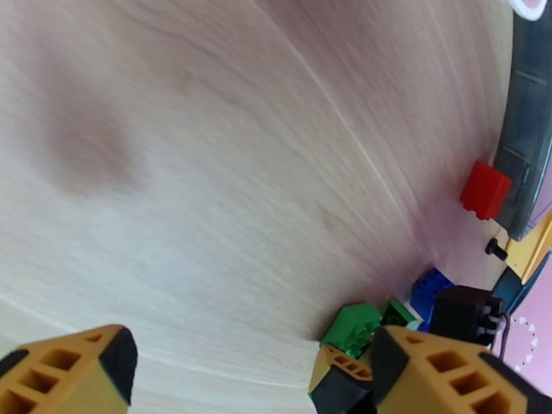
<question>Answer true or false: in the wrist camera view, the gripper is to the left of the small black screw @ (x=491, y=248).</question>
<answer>true</answer>
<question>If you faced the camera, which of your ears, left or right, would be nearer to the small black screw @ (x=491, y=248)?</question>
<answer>left</answer>
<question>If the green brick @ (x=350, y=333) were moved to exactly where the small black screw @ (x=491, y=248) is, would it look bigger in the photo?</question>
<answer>no</answer>
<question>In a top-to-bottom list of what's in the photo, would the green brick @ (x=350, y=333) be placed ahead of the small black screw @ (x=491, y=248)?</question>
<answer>no</answer>
